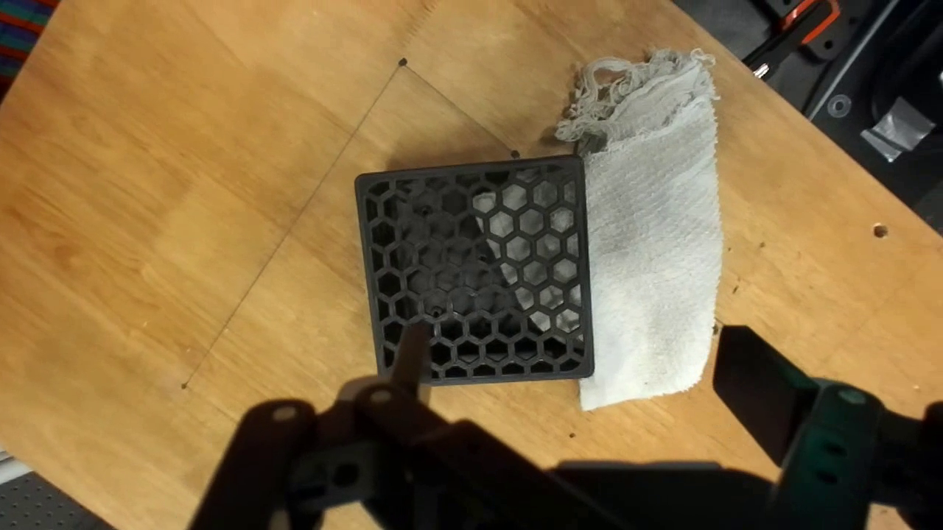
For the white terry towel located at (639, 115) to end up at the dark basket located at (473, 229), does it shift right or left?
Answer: left
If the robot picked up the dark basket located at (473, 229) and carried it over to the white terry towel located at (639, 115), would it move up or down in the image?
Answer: up
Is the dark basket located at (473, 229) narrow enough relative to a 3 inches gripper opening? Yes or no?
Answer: No
